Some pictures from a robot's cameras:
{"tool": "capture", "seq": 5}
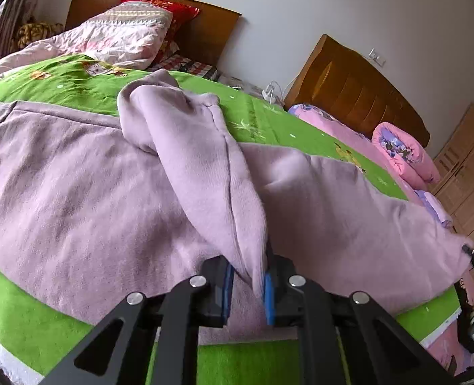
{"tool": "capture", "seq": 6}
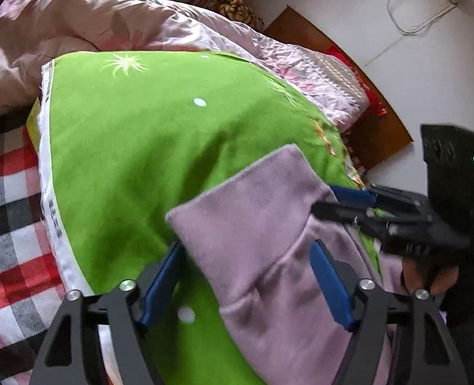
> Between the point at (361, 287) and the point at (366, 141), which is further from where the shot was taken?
Of the point at (366, 141) and the point at (361, 287), the camera is farther from the point at (366, 141).
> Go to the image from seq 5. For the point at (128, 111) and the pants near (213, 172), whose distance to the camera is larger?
Measured from the camera, the farther of the point at (128, 111) and the pants near (213, 172) is the point at (128, 111).
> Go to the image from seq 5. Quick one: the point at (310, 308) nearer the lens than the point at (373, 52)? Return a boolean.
True
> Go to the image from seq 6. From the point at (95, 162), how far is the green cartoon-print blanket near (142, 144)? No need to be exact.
distance from the point at (95, 162) to the green cartoon-print blanket near (142, 144) is roughly 3 cm
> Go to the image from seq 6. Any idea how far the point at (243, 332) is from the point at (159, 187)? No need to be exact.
Between the point at (243, 332) and the point at (159, 187), the distance is 10 cm.
